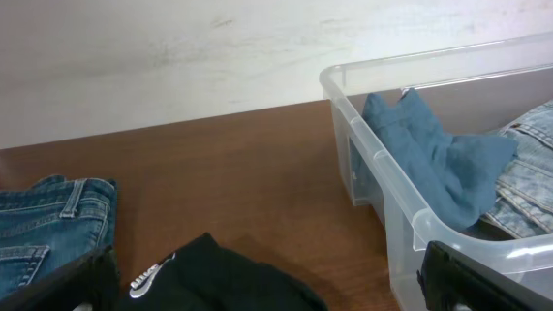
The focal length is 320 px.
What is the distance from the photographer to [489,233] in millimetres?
290

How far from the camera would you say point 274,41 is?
571 mm

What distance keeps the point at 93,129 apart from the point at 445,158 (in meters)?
0.632

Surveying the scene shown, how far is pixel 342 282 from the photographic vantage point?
0.910 feet

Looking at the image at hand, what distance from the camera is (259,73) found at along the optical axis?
598mm

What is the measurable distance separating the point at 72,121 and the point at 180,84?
23.8 centimetres

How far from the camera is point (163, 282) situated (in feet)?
0.771

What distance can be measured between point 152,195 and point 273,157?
178 millimetres

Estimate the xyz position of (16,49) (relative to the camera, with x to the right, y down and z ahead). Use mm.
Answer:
(-467, -190, 550)

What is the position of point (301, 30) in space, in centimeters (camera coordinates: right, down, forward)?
(4.5, -22.6, 56.4)

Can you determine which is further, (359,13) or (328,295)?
(359,13)

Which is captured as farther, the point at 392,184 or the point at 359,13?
the point at 359,13

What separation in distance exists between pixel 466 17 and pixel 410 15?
10.7 cm

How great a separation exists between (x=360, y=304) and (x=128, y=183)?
0.362m

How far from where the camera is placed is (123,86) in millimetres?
594

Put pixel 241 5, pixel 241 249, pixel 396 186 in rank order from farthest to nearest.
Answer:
pixel 241 5 > pixel 241 249 > pixel 396 186

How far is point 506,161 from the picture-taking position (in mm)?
294

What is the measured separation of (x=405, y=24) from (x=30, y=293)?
2.103ft

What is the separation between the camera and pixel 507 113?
38.8 centimetres

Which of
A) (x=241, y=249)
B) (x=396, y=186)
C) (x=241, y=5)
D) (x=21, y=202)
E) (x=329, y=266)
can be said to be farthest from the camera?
(x=241, y=5)

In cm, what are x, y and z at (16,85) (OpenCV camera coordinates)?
(-49.1, -13.2, 58.0)

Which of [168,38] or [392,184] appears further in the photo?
[168,38]

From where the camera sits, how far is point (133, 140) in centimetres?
58.6
